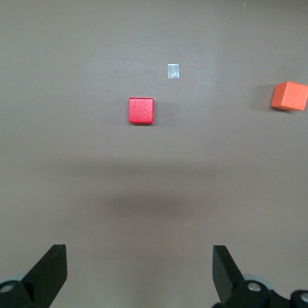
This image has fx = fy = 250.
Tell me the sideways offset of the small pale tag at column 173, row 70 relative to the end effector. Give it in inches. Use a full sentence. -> To be in line with the small pale tag at column 173, row 70, the fingertips should slide 2 inches right.
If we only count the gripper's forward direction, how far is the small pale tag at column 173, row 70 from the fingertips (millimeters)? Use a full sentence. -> Looking down the gripper's axis, the fingertips are behind the small pale tag at column 173, row 70 by 378 millimeters.
